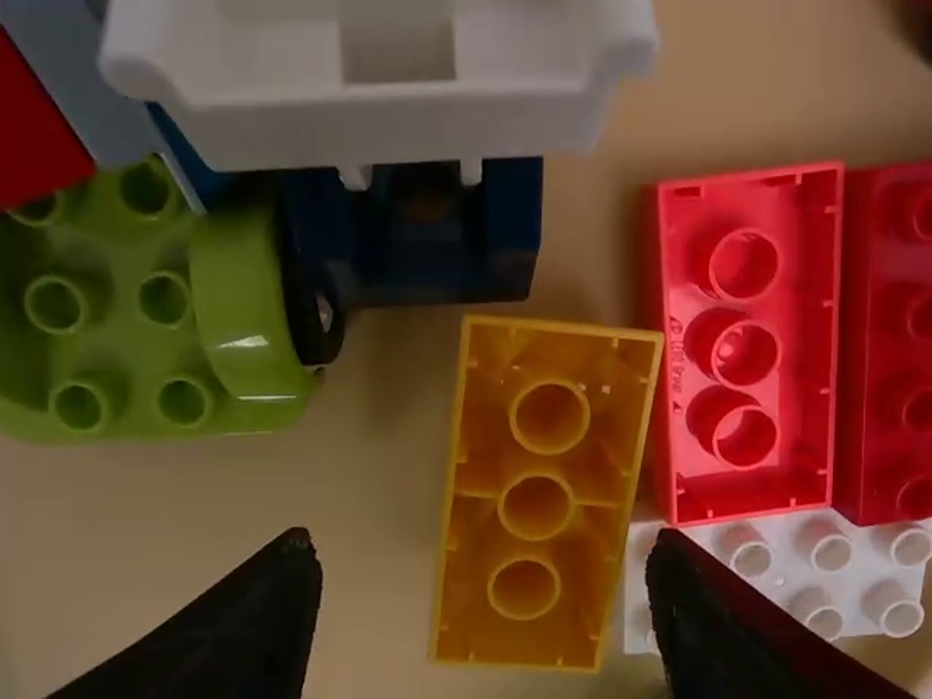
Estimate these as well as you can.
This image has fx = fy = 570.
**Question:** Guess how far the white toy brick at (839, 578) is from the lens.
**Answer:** 11.7 centimetres

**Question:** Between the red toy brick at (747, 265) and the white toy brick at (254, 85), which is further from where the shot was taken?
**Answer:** The red toy brick

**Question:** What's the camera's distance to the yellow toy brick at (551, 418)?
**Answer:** 9.6 centimetres

